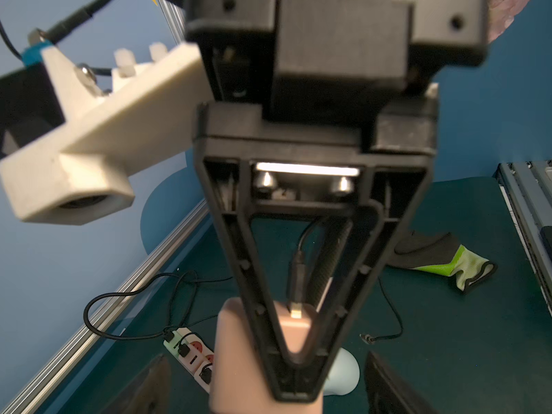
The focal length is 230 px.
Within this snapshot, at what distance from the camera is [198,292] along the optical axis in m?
0.506

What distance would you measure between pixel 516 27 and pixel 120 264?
854 mm

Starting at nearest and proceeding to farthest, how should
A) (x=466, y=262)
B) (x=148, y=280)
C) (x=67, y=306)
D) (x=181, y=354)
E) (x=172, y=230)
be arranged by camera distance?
(x=181, y=354), (x=466, y=262), (x=67, y=306), (x=148, y=280), (x=172, y=230)

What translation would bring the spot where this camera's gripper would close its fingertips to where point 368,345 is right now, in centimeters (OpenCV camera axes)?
(14.0, 13.6, 24.5)

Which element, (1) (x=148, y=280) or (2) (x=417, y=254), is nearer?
(2) (x=417, y=254)

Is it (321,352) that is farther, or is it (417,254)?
(417,254)

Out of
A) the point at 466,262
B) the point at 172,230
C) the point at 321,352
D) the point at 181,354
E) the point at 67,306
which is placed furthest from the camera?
the point at 172,230

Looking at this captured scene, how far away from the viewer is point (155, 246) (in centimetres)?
54.9

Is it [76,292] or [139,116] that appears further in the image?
[76,292]

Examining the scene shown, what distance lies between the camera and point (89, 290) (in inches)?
16.92

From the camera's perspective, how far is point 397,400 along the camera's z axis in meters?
0.066

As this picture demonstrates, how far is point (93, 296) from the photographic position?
1.431ft

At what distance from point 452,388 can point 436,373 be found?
19 mm

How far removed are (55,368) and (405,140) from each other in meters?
0.563

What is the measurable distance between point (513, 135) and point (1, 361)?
1.018 metres

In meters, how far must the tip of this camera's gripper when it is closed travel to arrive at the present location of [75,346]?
0.487

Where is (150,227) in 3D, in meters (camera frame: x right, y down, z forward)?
(-0.300, 0.048, 0.540)

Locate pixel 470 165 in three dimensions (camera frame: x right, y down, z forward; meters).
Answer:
(0.454, -0.089, 0.573)

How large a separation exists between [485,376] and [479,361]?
1.6 centimetres

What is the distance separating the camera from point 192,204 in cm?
64.5

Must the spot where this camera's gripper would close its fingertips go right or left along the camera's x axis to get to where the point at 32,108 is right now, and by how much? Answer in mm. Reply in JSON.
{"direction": "left", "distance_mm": 83}

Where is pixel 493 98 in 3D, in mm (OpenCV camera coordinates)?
(435, -203, 501)

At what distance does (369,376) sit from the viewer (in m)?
0.083

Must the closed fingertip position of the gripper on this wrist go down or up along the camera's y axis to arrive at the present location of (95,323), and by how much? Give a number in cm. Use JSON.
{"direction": "down", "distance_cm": 14.8}

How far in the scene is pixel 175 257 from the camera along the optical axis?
1.883 ft

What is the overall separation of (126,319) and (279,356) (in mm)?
542

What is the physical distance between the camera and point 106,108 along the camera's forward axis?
0.079 m
